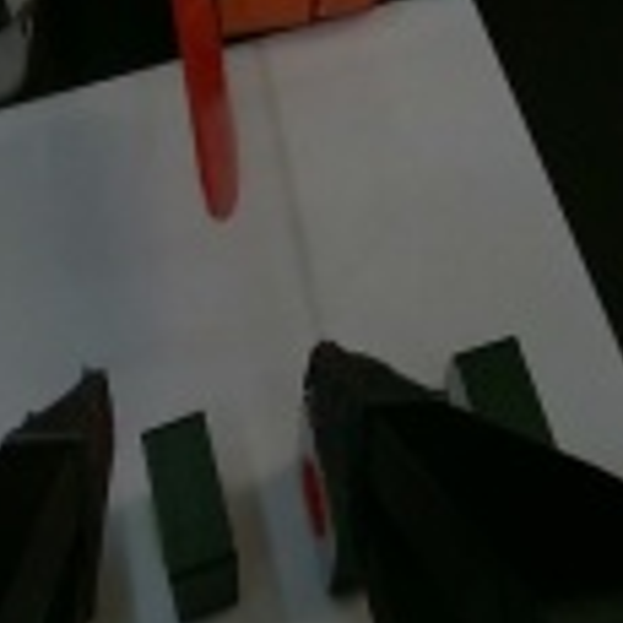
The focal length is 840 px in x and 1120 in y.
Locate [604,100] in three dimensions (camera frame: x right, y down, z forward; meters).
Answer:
(0.114, -0.063, 0.344)

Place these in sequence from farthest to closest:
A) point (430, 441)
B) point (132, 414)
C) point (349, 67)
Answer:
point (349, 67) → point (132, 414) → point (430, 441)

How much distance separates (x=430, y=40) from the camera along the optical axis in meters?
0.353

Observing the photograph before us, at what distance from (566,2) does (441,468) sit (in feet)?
0.991

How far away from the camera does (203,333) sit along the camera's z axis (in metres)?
0.295

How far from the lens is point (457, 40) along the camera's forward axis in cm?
35.3

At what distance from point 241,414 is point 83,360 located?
0.058m

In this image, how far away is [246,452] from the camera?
0.278 meters

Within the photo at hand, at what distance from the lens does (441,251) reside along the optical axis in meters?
0.311

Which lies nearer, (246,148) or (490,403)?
(490,403)

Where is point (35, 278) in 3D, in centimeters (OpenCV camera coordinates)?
(-10.2, -0.9, 30.1)

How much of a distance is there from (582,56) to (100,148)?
19.8 centimetres

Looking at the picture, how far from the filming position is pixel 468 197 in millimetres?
322

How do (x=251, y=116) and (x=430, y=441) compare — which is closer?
(x=430, y=441)

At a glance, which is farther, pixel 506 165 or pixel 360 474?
pixel 506 165

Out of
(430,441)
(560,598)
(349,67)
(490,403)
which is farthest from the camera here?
(349,67)

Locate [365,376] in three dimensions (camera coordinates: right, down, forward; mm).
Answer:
(8, 7, 129)

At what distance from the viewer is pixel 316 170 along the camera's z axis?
32.4 centimetres

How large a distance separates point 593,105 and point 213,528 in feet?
0.676

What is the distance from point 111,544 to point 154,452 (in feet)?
0.133

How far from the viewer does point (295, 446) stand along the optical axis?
10.99 inches

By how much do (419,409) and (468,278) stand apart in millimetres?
196

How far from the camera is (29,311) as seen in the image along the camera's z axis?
29.6cm
